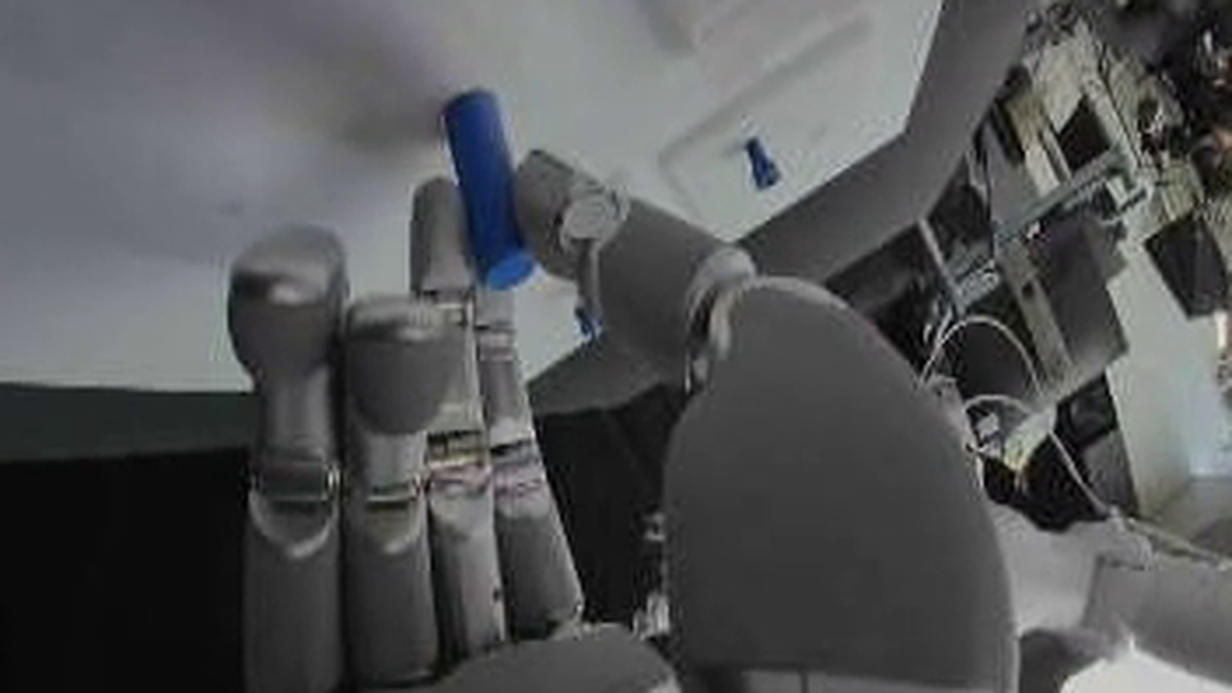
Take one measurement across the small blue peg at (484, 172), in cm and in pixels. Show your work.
True size ~ 4.8 cm
Edge pixels: (466, 92), (511, 286)
Apparent size = sqrt((511 - 466)**2 + (286 - 92)**2) = 199 px
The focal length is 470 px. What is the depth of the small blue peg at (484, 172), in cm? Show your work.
Depth = focal length * true size / apparent size = 470 * 4.8 / 199 = 11.3 cm
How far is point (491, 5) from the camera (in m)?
0.112
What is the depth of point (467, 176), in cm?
11.6
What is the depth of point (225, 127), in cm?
10.0
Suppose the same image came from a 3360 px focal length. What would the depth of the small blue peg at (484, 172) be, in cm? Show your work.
Depth = focal length * true size / apparent size = 3360 * 4.8 / 199 = 81.0 cm
